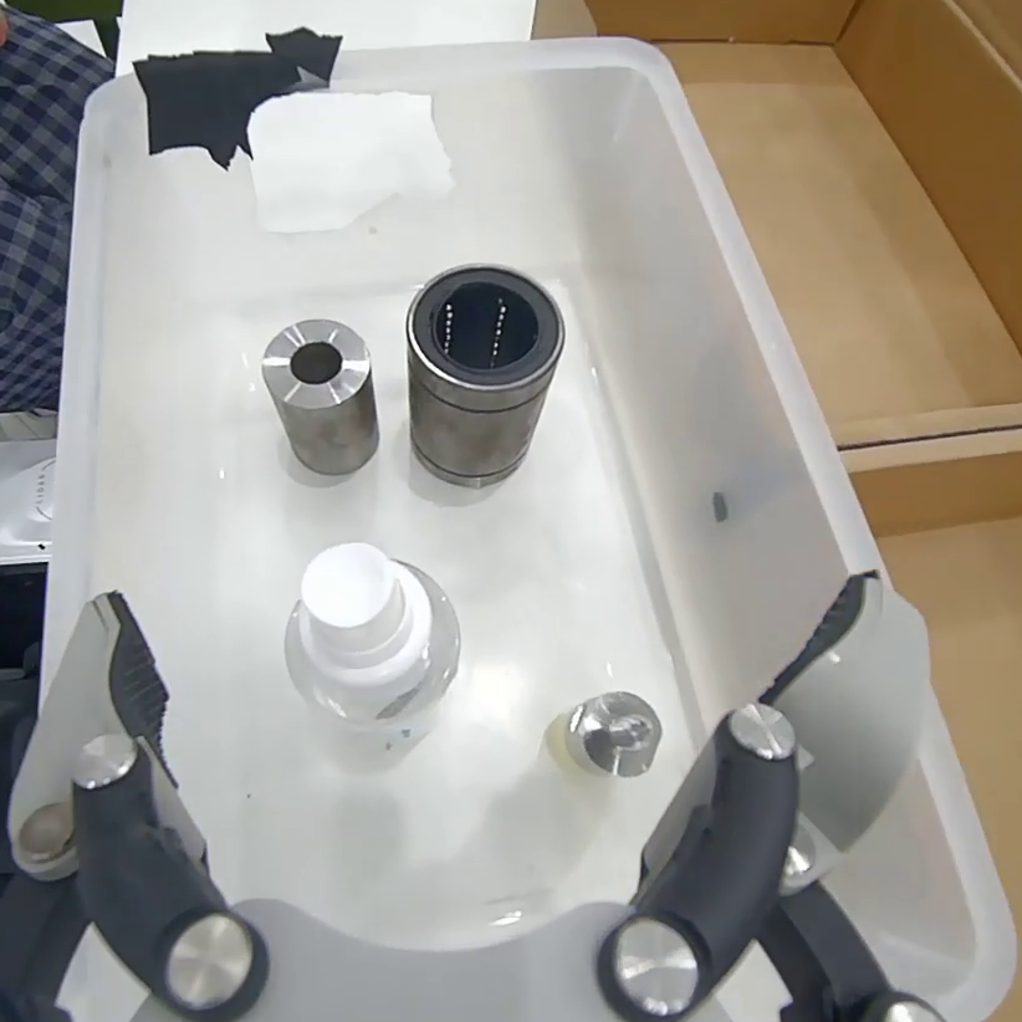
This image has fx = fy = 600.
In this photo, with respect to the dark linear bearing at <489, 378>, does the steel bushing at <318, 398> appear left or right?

Left.

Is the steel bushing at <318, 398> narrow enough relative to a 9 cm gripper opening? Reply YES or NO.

YES.

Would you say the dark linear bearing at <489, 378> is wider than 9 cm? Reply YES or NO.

NO.

